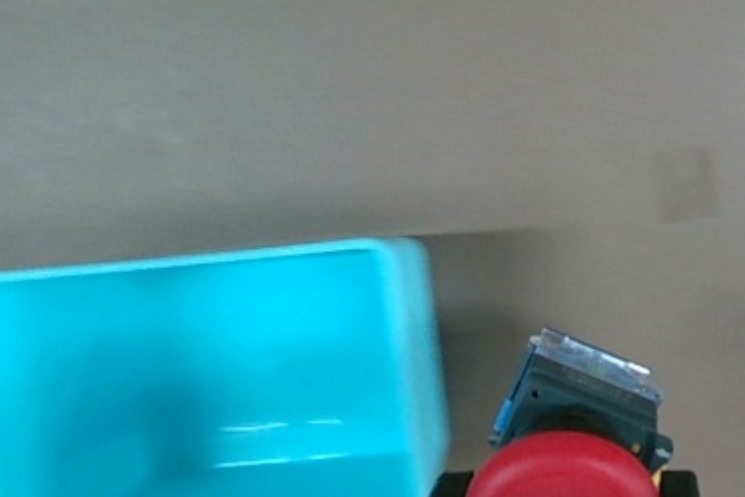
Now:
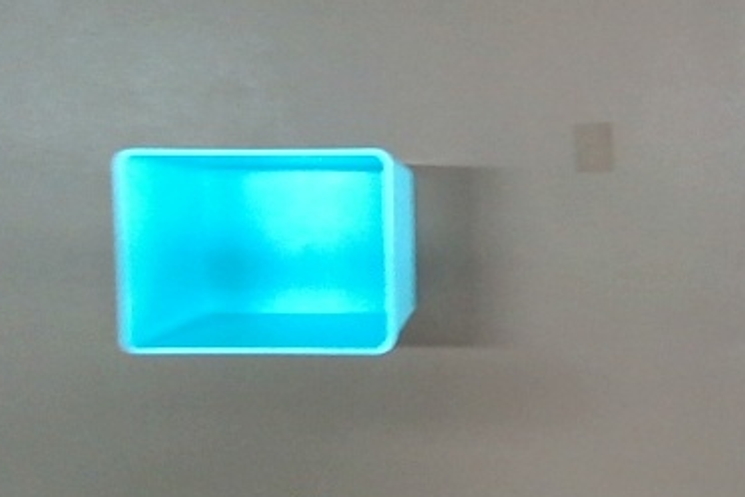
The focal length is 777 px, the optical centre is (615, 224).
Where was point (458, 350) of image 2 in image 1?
hidden
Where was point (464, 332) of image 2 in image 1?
hidden
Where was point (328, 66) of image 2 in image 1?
[282, 103]
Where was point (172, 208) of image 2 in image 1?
[69, 342]
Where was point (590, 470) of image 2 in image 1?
out of view
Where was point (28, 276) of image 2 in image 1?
out of view
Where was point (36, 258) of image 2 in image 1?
out of view
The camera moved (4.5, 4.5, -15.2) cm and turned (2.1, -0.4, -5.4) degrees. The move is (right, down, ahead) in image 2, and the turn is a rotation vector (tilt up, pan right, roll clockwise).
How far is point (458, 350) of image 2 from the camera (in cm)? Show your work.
Same point in image 1: hidden, so can't triangulate
Estimated depth ≈ 48.7 cm
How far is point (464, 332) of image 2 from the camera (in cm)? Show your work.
Same point in image 1: hidden, so can't triangulate
Estimated depth ≈ 48.6 cm
